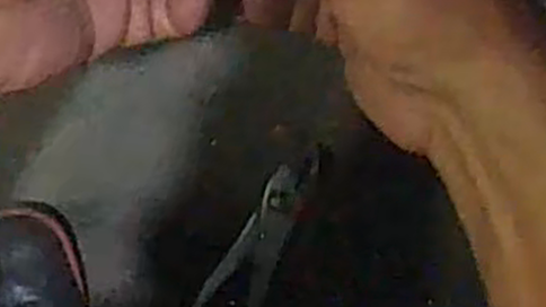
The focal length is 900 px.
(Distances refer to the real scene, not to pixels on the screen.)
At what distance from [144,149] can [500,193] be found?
37.9 centimetres

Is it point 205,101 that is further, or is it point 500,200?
point 205,101

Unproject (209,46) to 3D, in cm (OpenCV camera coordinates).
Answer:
(-4.2, -7.1, 60.3)

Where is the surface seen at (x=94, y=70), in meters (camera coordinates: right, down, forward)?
(-0.118, -0.055, 0.604)

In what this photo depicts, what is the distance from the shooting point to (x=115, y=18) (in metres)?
0.32

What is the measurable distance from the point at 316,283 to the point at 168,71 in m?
0.17

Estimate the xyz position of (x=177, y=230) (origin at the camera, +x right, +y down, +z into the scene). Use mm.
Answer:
(-64, 52, 612)

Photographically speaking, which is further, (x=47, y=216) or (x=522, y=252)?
(x=47, y=216)

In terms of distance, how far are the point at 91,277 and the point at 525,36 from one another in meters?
0.41

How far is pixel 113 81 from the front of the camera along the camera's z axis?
606 mm

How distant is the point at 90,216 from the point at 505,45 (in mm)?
404

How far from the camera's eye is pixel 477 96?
0.26 metres

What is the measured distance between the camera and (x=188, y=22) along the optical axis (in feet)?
1.04

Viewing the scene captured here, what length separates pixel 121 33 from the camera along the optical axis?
0.33 meters

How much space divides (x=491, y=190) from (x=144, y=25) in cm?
13.9

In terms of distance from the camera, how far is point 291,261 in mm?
607

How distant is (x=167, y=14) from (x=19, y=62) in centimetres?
5.7

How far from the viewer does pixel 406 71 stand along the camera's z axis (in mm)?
272

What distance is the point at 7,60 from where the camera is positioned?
28.5 centimetres

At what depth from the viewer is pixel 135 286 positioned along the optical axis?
60.9 cm

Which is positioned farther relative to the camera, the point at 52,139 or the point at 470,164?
the point at 52,139
